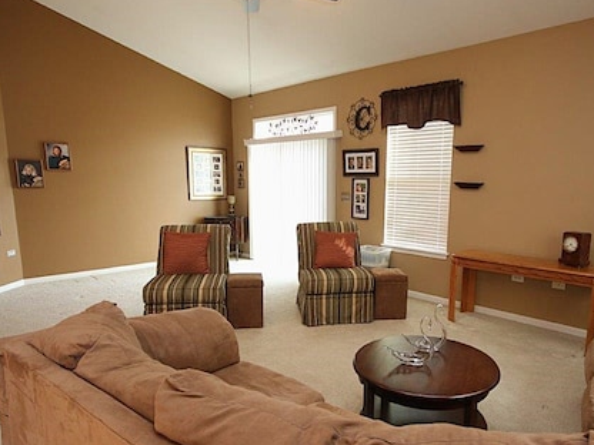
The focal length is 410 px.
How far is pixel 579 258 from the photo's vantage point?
127 inches

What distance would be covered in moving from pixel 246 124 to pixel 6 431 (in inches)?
253

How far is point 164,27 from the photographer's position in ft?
18.3

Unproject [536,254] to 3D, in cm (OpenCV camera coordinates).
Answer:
(233, 31, 376)

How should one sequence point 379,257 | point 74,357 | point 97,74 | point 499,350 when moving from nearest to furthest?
point 74,357 → point 499,350 → point 379,257 → point 97,74

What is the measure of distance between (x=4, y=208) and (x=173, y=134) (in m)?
2.56

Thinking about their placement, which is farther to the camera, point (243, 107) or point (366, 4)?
point (243, 107)

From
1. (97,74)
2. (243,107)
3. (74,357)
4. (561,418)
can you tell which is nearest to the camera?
(74,357)

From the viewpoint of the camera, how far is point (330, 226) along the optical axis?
450 centimetres

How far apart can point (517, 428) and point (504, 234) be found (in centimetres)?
231

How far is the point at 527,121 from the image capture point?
3.80 meters

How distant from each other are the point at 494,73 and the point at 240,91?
14.7 ft

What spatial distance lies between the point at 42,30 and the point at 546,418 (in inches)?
268

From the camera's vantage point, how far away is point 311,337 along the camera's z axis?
144 inches

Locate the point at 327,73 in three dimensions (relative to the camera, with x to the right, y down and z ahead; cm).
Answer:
(44, -199, 568)

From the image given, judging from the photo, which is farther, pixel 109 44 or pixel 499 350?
pixel 109 44

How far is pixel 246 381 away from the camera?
1853 millimetres

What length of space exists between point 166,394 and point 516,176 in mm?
3939

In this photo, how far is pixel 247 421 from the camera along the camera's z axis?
84 centimetres

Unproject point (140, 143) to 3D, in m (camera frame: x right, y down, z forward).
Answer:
(-2.34, -1.19, 6.72)

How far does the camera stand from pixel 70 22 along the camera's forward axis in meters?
5.96

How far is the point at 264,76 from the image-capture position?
6373mm

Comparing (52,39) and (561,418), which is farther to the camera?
(52,39)
